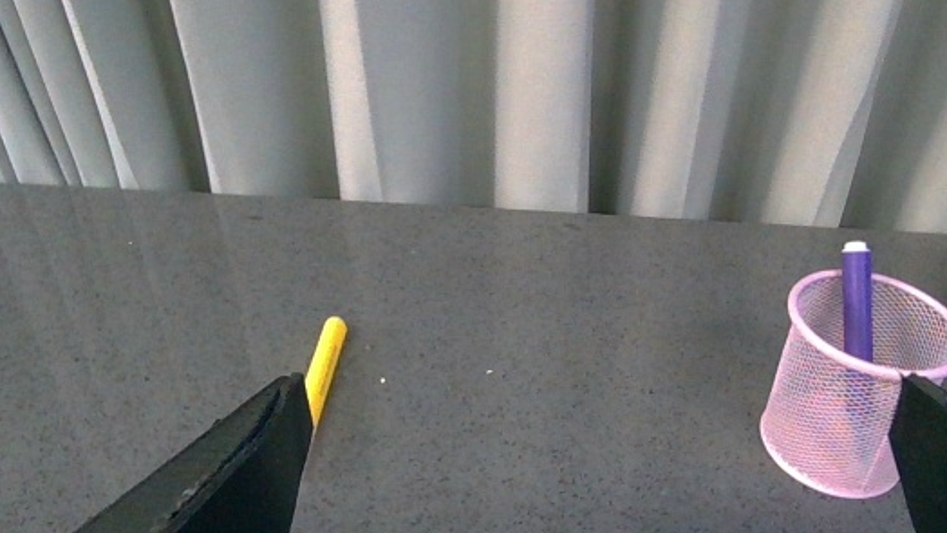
How far to the side of the end effector does the purple pen at (855, 255) lie?
A: right by 0.172 m B: left by 0.172 m
Answer: A
How much more must the gripper move forward for its fingers to be level with the purple pen at (855, 255)?
A: 0.264 m B: 0.159 m C: 0.058 m D: 0.096 m
Answer: A
